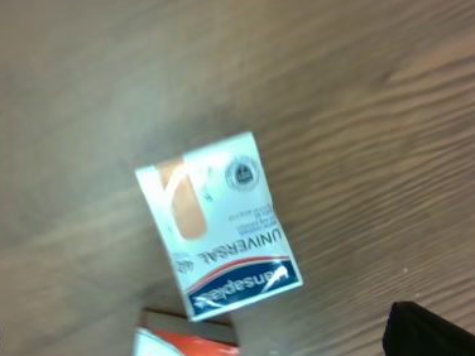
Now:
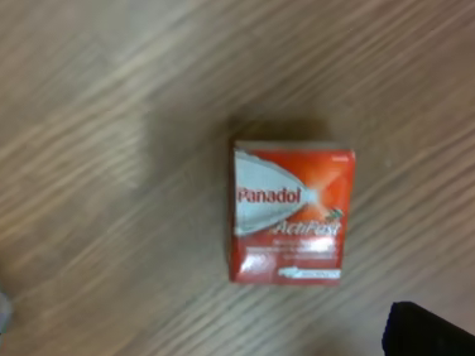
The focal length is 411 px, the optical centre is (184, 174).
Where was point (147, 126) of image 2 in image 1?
[74, 282]
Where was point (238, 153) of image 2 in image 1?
[141, 330]
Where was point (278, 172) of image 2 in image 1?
[173, 352]
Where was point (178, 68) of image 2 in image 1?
[110, 240]
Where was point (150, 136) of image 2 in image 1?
[75, 291]
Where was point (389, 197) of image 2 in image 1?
out of view
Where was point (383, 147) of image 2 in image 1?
[273, 338]
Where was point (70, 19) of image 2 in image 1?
[27, 182]
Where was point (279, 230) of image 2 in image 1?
out of view
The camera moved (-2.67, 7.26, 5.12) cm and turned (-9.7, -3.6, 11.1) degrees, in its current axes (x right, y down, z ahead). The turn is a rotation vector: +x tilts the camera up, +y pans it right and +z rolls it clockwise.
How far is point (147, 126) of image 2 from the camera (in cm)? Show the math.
Same point in image 1: (74, 282)
Lens distortion: small
Corrected for the turn = (74, 282) rotated by (9.7, 3.6, -11.1) degrees = (119, 225)
Shift in y = 225 - 126 = 99 px
Pixels from centre = 225 - 174 = 51 px
Depth = (focal length * move down - pixels from centre * move ahead) / shift = (411 * 7.26 - 51 * 5.12) / 99 = (2983.86 - 261.12) / 99 = 2722.74 / 99 = 27.5 cm
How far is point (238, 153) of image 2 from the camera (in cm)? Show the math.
Same point in image 1: (141, 330)
Lens distortion: small
Corrected for the turn = (141, 330) rotated by (9.7, 3.6, -11.1) degrees = (191, 257)
Shift in y = 257 - 153 = 104 px
Pixels from centre = 257 - 174 = 83 px
Depth = (focal length * move down - pixels from centre * move ahead) / shift = (411 * 7.26 - 83 * 5.12) / 104 = (2983.86 - 424.96) / 104 = 2558.9 / 104 = 24.6 cm
